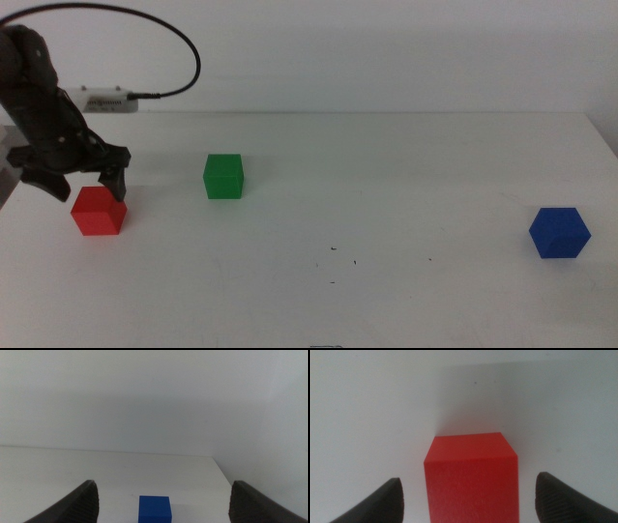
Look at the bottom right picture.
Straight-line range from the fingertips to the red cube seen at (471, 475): 15 millimeters.
